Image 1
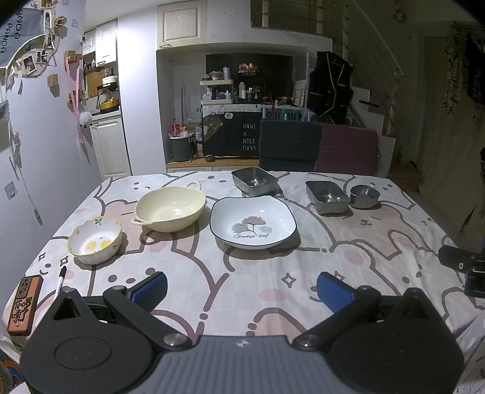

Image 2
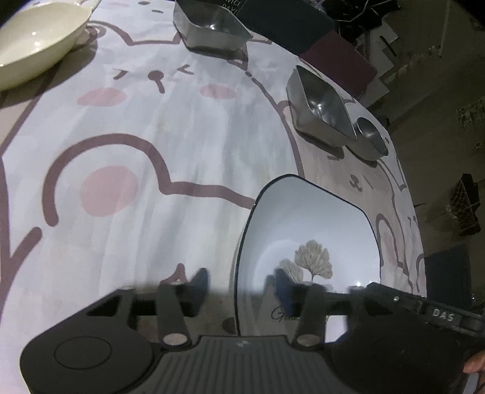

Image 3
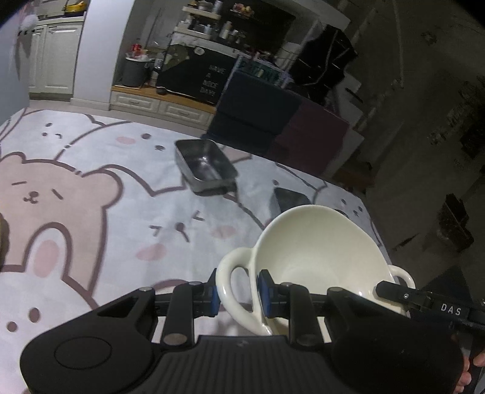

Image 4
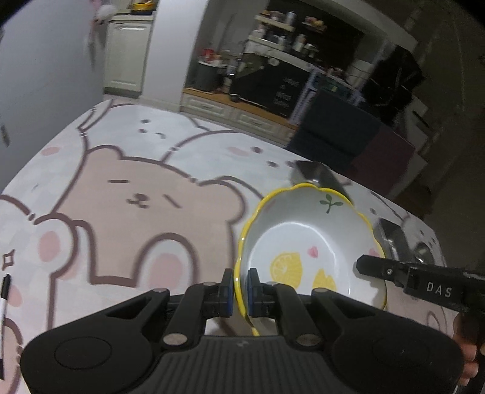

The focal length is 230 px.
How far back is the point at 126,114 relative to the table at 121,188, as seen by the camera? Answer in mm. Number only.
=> 130
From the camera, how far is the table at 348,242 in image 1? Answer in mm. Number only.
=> 496
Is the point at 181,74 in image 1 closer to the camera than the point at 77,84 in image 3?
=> No.
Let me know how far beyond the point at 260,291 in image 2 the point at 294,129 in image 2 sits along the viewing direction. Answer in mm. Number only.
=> 113
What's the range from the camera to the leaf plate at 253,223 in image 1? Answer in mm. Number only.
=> 561
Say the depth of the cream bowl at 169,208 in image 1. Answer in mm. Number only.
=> 611
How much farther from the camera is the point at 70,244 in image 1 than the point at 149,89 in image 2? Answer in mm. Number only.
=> 224
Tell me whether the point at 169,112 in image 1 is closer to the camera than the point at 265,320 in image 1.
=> No.
